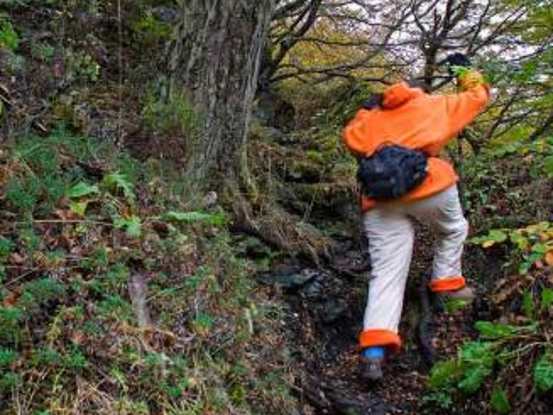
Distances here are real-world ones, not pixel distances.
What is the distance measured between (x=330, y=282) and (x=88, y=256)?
306 cm

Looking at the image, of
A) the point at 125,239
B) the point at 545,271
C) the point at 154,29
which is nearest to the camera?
the point at 125,239

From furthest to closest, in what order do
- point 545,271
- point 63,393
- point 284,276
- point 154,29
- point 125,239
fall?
point 154,29, point 284,276, point 545,271, point 125,239, point 63,393

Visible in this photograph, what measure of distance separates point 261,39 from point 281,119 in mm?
3093

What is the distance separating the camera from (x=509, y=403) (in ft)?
15.0

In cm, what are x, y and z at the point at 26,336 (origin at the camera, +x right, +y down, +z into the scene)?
(-118, 60, 278)

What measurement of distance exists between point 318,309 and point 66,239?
114 inches

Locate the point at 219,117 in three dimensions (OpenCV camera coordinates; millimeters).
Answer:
(-550, -827, 5555)

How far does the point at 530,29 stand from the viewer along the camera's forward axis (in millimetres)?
10100

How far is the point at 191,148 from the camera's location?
5.29 metres

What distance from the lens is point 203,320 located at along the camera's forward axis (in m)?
3.62

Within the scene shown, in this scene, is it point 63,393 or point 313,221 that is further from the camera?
point 313,221

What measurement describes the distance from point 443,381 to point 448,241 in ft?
4.20

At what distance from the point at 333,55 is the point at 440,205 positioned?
5767 mm

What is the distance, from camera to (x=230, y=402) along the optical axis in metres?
3.62

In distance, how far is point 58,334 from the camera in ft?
9.37

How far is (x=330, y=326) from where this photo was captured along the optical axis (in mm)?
5737

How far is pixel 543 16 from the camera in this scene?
9.55 meters

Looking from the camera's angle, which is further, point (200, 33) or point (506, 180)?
point (506, 180)

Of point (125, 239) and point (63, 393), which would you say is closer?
point (63, 393)

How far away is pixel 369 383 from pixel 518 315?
1.23 metres

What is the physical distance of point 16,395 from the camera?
260 centimetres

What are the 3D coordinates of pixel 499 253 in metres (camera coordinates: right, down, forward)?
(1.99, 0.39, 6.21)
